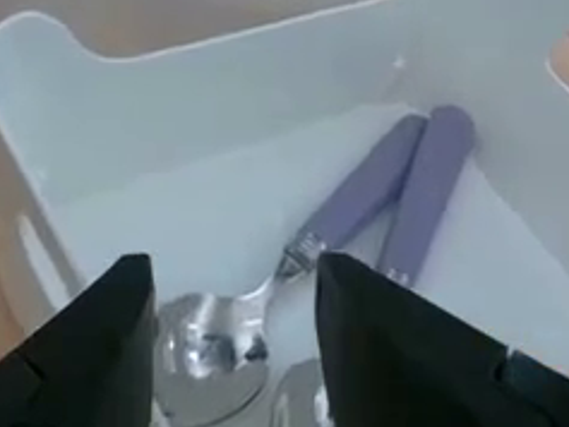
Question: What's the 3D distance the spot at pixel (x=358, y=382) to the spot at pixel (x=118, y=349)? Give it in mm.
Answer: Around 31 mm.

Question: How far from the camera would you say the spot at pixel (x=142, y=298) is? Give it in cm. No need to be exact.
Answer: Approximately 9 cm.

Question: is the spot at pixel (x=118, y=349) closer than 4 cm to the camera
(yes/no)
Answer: no

